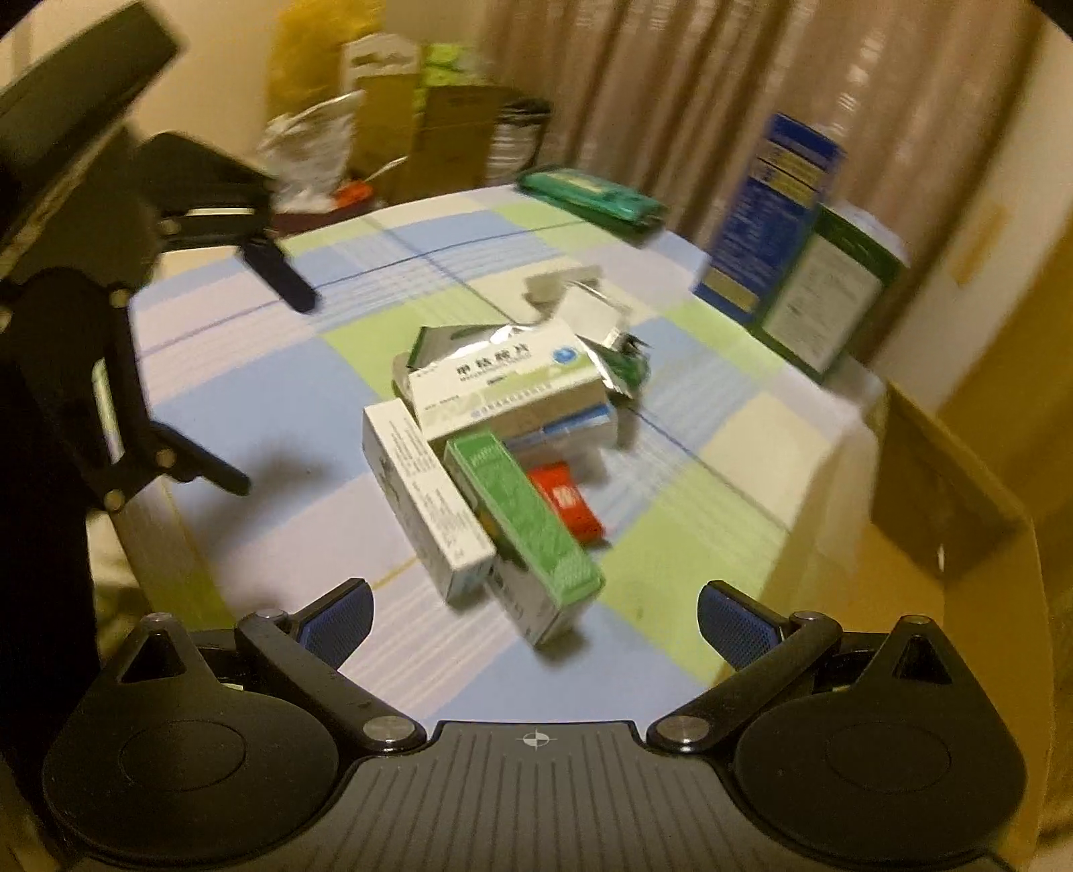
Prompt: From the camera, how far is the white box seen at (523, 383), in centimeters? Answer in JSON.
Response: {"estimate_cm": 31.8}

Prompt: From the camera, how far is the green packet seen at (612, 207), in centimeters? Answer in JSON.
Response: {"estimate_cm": 65.5}

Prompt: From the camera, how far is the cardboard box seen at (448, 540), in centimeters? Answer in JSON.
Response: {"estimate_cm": 25.4}

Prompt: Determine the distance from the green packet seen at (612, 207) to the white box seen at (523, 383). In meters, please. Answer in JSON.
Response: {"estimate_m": 0.480}

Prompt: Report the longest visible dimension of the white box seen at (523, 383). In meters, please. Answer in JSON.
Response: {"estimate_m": 0.118}

